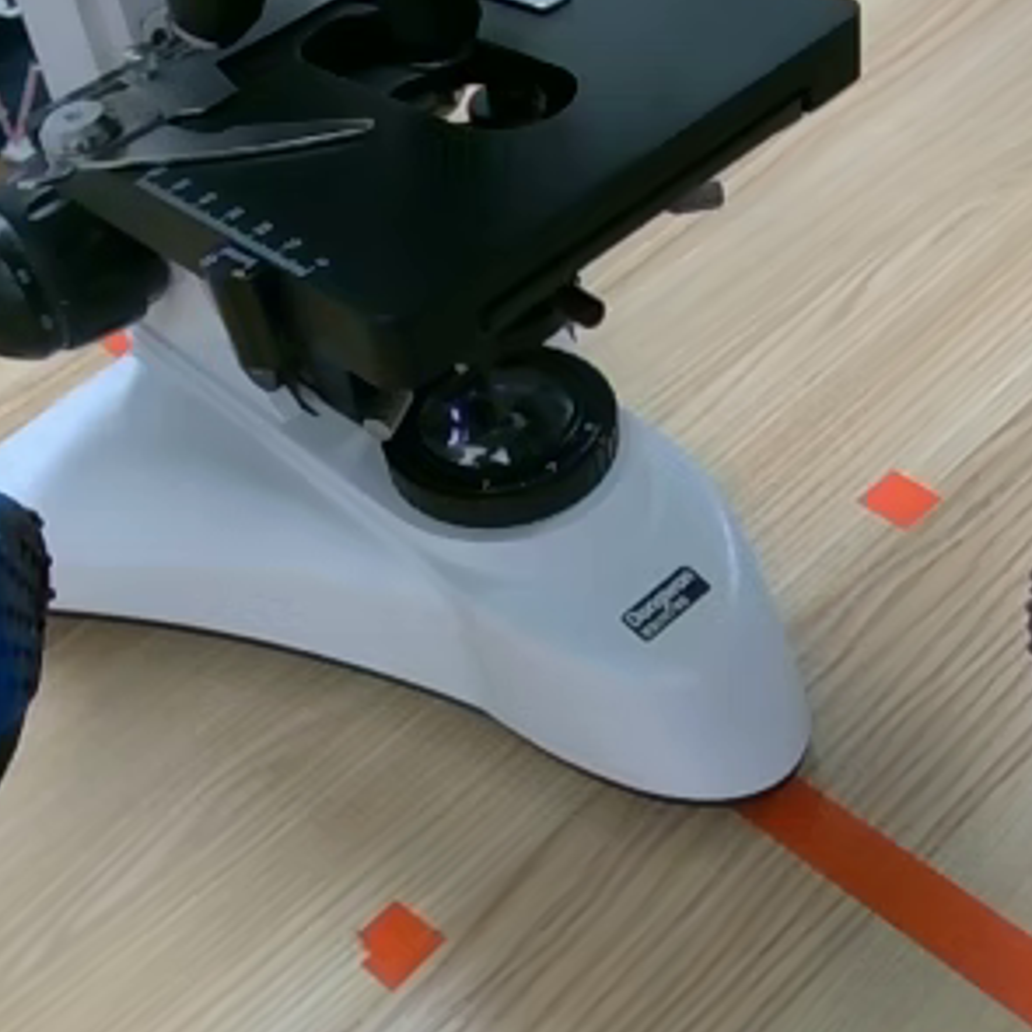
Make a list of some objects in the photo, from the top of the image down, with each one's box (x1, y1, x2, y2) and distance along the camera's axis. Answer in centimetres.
orange tape square: [861, 472, 941, 528]; 44.6 cm
orange tape square: [360, 903, 444, 990]; 36.9 cm

